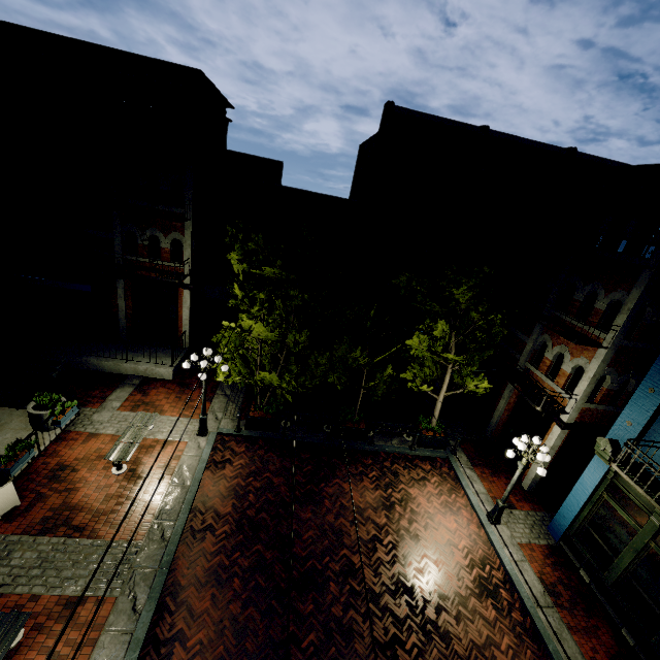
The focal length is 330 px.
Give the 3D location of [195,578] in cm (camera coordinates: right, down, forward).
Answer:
(-340, 626, 834)

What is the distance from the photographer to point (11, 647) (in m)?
6.52

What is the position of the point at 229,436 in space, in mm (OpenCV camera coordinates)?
(-3944, 4187, 12945)

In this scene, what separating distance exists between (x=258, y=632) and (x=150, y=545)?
3536mm

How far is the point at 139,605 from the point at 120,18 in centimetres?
11094

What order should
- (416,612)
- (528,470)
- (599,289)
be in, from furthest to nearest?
(528,470)
(599,289)
(416,612)

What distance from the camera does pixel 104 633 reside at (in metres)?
6.96

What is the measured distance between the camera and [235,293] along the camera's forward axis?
11609 mm

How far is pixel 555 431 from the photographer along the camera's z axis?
40.1ft

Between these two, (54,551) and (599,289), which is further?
(599,289)

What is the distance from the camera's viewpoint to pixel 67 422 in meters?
11.9

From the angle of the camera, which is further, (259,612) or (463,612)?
(463,612)

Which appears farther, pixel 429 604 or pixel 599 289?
pixel 599 289

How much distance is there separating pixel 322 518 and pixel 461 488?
581cm

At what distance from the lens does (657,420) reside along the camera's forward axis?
909 cm

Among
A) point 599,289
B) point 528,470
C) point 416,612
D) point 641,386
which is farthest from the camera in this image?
point 528,470

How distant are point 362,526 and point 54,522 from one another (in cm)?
863

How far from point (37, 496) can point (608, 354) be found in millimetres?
17893

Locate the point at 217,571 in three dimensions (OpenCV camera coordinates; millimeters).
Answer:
(-2930, 6275, 8562)

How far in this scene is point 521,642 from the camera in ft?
27.6

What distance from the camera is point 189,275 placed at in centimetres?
1561

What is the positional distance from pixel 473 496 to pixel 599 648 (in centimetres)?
458

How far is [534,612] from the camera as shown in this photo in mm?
9000
